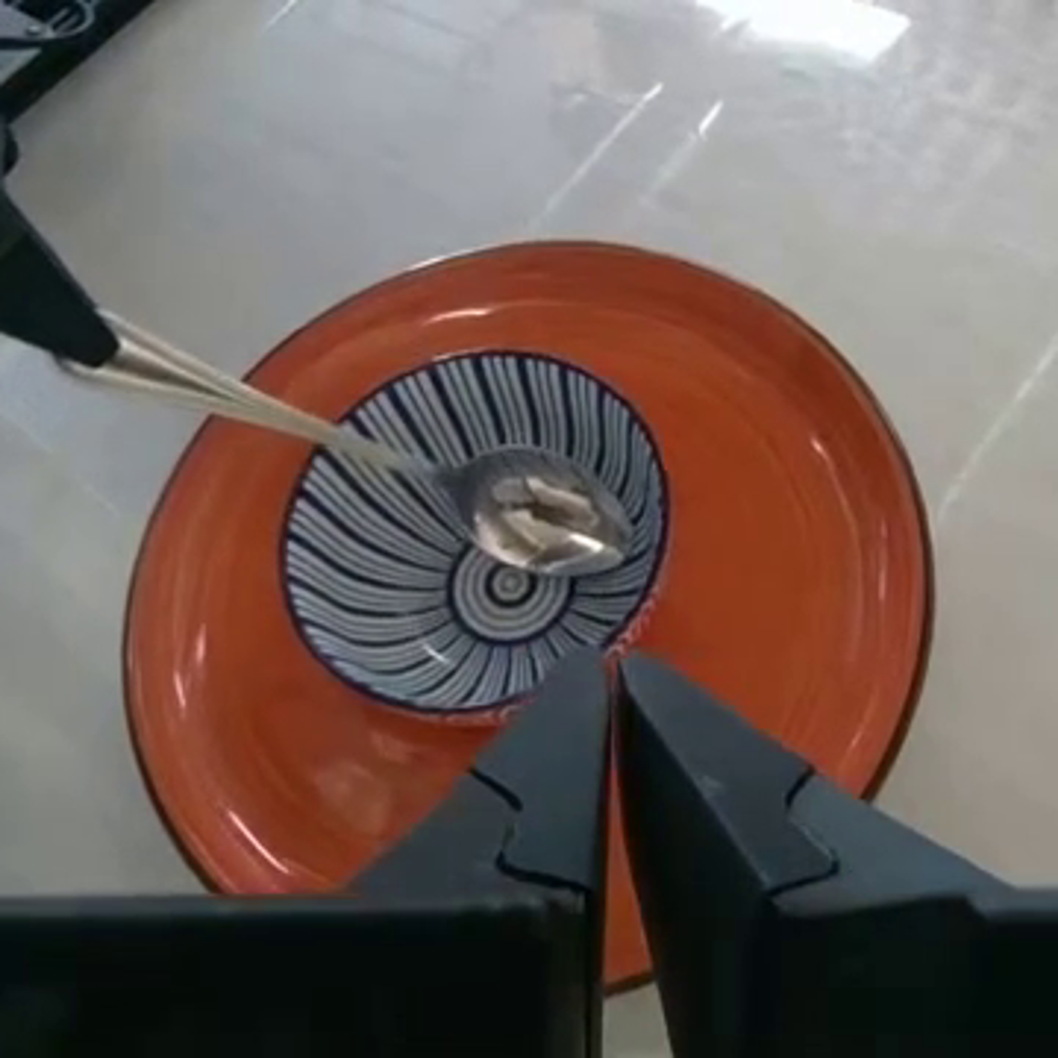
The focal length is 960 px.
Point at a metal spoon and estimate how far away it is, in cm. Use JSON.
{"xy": [542, 515], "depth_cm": 31.7}
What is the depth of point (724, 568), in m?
0.317
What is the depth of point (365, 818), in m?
0.305
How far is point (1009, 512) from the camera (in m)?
0.322
